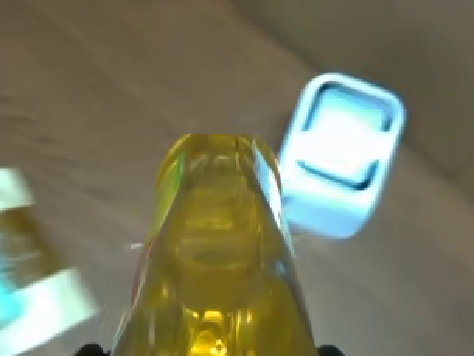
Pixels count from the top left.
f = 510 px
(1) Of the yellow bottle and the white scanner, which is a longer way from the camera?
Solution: The white scanner
